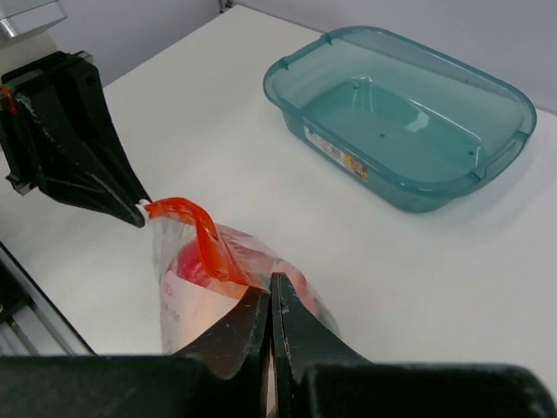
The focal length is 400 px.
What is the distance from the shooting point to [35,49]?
0.847 feet

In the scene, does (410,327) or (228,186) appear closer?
(410,327)

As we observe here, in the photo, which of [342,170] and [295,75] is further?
[295,75]

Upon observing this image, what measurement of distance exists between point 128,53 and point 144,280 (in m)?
0.591

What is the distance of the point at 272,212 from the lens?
562mm

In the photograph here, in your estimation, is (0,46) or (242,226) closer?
(0,46)

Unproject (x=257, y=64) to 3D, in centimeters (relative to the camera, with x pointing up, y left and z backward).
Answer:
(28.6, 4.2, -79.7)

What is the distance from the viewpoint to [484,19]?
626 mm

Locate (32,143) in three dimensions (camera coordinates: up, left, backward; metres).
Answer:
(0.046, 0.172, -0.278)

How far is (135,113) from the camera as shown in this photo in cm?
73.7

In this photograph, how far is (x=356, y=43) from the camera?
0.690m

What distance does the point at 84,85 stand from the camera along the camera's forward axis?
0.282 meters

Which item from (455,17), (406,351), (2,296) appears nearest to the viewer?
(406,351)

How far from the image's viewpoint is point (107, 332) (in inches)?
18.63

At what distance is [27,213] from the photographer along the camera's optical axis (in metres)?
0.609

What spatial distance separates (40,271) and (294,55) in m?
0.500

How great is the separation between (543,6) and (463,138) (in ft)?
0.664

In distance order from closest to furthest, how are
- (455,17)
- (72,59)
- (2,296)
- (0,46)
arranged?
1. (0,46)
2. (72,59)
3. (2,296)
4. (455,17)

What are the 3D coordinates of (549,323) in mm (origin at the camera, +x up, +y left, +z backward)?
(-126, -298, -426)

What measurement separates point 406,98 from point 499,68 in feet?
0.514

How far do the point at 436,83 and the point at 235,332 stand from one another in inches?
25.71

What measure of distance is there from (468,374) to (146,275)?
0.525m

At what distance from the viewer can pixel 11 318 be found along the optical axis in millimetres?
501
